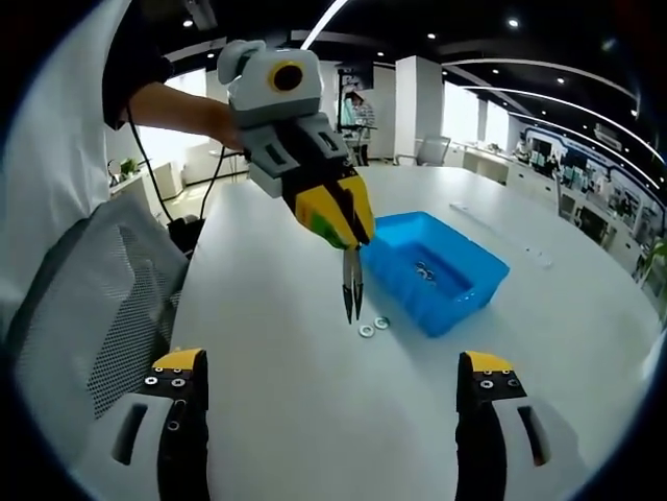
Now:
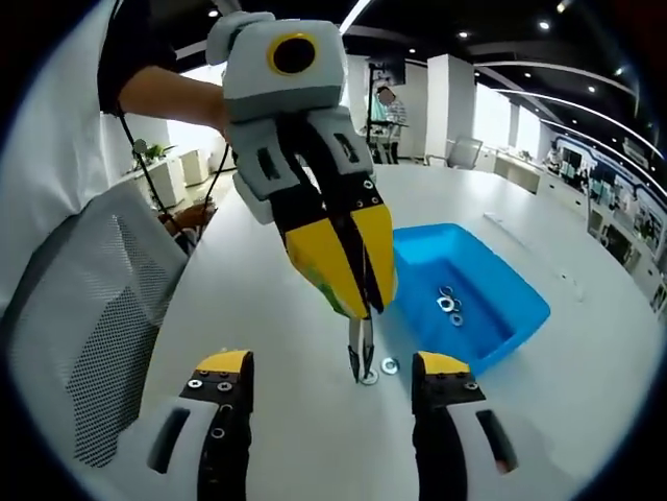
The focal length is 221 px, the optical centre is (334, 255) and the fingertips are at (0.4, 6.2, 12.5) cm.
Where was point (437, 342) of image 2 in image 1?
[415, 302]
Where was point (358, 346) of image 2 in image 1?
[351, 282]
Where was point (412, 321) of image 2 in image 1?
[394, 289]
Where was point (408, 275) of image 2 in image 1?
[387, 254]
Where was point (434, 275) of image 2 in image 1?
[408, 254]
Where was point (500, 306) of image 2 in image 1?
[465, 273]
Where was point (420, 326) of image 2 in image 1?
[401, 291]
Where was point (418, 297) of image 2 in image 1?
[397, 271]
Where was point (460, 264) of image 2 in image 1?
[430, 245]
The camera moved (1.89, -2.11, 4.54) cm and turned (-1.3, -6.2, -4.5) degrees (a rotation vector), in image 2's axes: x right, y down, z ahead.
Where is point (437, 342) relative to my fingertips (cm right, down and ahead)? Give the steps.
Same point in image 1: (415, 302)
Lens distortion: too large to triangulate
Depth by eye ~ 14.4 cm
Right of the camera ~ 7.7 cm
Down from the camera ~ 6.6 cm
Offset = (right, down, depth) - fingertips = (7.7, 6.6, 14.4) - (0.4, 6.2, 12.5) = (7.3, 0.4, 1.9) cm
Between the fingers? no
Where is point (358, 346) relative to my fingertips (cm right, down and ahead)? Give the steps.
Same point in image 1: (351, 282)
Lens distortion: too large to triangulate
Depth by eye ~ 11.5 cm
Right of the camera ~ 1.3 cm
Down from the camera ~ 5.1 cm
Offset = (right, down, depth) - fingertips = (1.3, 5.1, 11.5) - (0.4, 6.2, 12.5) = (0.9, -1.1, -1.0) cm
Between the fingers? maybe
